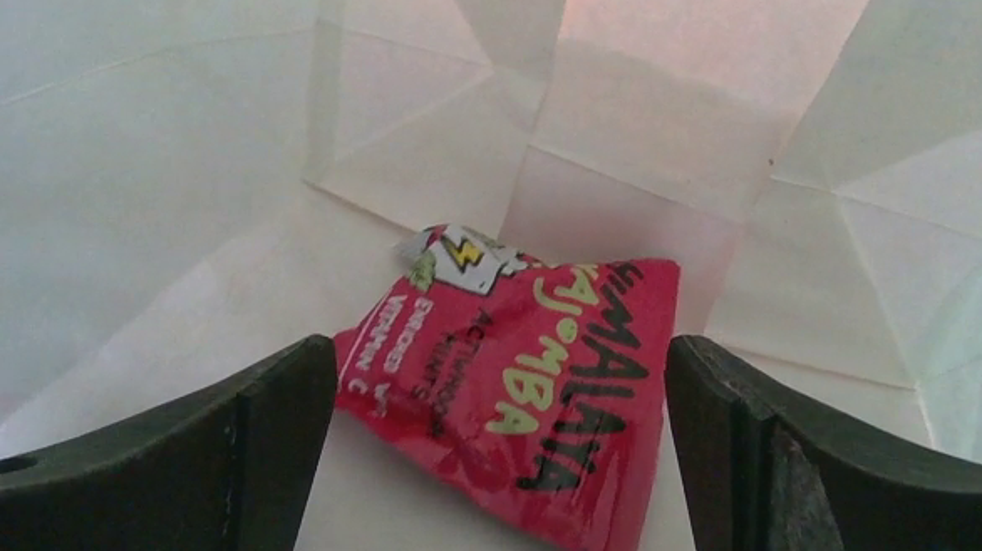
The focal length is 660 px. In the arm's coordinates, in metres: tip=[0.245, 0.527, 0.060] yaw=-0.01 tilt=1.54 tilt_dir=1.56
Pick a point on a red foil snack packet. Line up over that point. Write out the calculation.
Red foil snack packet: pixel (505, 367)
Going straight down, the gripper lands at: (492, 409)
Error right in the image ≈ 0.003 m
Error up in the image ≈ 0.013 m
Image right, in the arm's axes = (cos(yaw), sin(yaw)) = (cos(-0.01), sin(-0.01)) = (1.000, -0.010)
Image up, in the arm's axes = (-sin(yaw), cos(yaw)) = (0.010, 1.000)
Move = error right × image right + error up × image up = 0.003 × (1.000, -0.010) + 0.013 × (0.010, 1.000) = (0.003, 0.013) m
Target = tip + move = (0.245, 0.527) + (0.003, 0.013) = (0.248, 0.540) m
Distance to move = √(0.003² + 0.013²) = 0.013 m
Lined up before moving (within 0.02 m)? 0.013 < 0.02, so yes
